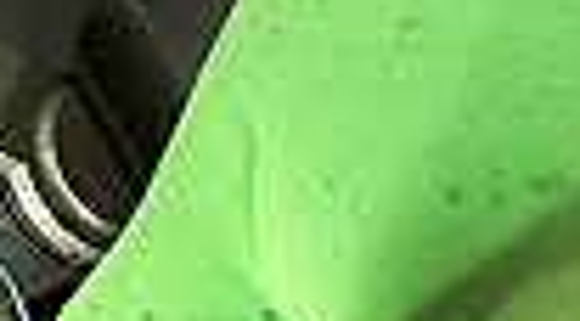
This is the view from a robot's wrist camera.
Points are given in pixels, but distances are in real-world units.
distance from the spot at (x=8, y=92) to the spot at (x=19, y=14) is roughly 14.9 cm
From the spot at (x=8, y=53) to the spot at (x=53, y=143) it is 6.5 cm.
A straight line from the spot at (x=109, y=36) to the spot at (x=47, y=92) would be 5.4 cm long.
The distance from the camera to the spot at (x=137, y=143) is 29.9 cm.
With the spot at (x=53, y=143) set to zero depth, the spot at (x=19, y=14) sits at 10.9 cm.
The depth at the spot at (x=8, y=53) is 27.8 cm.
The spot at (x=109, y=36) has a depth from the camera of 30.6 cm.
